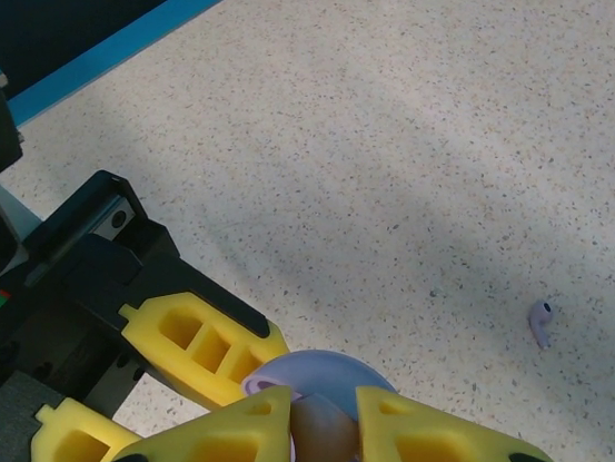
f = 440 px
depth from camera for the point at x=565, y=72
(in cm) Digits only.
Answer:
39.9
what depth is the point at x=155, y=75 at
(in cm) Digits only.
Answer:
51.9
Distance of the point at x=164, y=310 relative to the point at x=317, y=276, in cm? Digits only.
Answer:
23.9
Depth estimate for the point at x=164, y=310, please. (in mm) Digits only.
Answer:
118
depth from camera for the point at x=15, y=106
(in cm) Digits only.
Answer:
56.5
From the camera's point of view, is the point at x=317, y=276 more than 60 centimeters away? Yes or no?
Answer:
no
